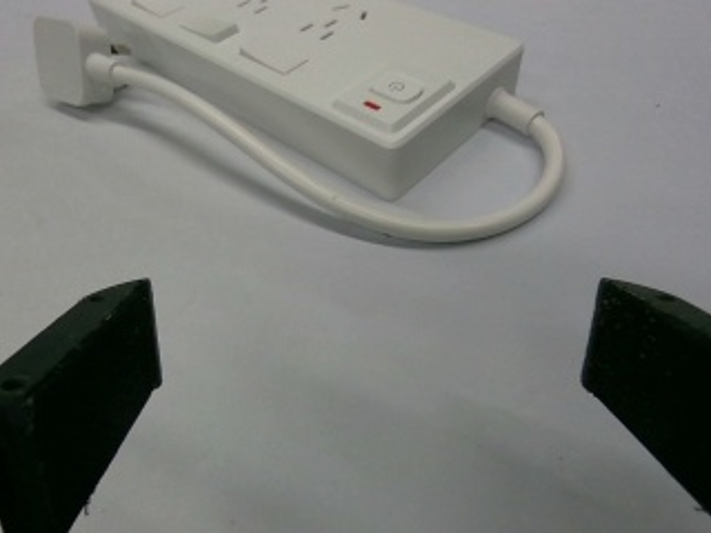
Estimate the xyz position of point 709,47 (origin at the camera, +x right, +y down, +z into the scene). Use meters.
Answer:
(0.164, -0.102, 0.234)

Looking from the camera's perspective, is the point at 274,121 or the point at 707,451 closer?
the point at 707,451

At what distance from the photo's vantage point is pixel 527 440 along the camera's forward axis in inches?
4.85

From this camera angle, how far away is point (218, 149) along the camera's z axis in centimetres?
20.0

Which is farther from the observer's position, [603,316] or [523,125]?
[523,125]

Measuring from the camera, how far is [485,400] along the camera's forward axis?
0.130 meters

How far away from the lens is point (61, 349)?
0.214ft

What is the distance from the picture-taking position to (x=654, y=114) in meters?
0.204

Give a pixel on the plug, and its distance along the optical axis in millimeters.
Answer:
(65, 45), 204 millimeters

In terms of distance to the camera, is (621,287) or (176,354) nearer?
(621,287)

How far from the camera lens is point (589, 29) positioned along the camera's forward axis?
0.249 metres

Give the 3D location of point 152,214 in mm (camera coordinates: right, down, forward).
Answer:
(-77, -20, 178)

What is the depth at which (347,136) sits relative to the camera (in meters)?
0.172

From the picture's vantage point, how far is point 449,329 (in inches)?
5.67

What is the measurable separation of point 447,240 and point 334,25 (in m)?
0.117

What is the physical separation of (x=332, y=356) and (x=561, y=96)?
0.515 ft

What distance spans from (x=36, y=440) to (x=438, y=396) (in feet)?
0.319

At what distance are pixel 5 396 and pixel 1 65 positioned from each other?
285 mm
